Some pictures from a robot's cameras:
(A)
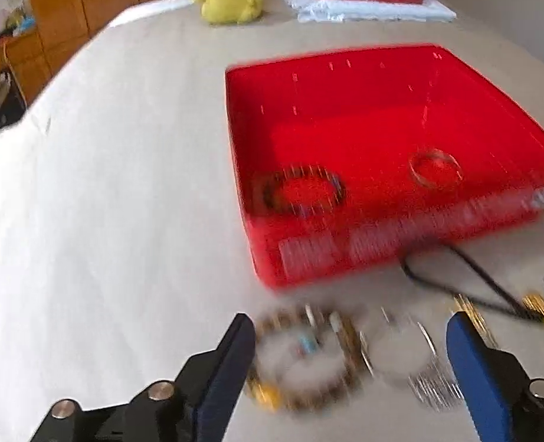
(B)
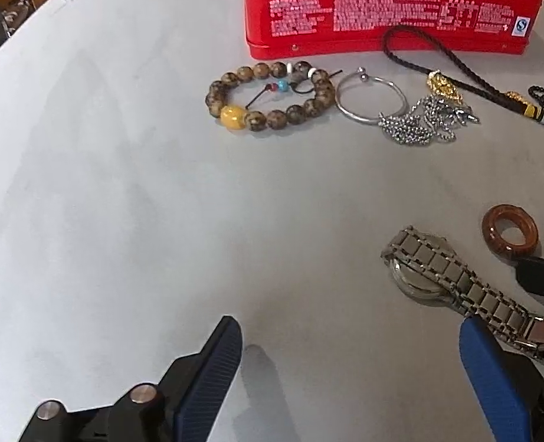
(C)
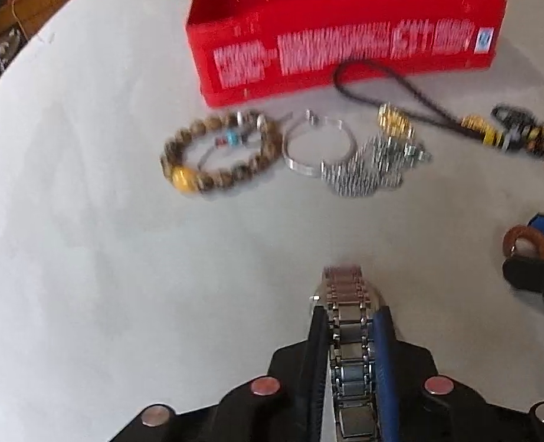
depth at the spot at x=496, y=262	6.1 inches.
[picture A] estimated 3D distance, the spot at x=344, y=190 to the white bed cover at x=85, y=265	9.1 inches.
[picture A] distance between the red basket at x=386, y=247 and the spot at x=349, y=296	1.6 inches.
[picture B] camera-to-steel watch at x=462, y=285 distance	5.1 inches.
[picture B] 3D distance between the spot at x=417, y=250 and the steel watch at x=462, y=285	1.0 inches.
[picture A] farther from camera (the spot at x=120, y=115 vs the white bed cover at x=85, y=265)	The spot at x=120, y=115.
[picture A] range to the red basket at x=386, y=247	8.9 inches.
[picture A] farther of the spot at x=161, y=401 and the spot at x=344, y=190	The spot at x=344, y=190.
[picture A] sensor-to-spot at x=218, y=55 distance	21.4 inches.
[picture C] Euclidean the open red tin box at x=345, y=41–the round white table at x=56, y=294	9.8 inches.
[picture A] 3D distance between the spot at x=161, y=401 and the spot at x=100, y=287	8.6 inches.
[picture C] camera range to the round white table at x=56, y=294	7.4 inches.
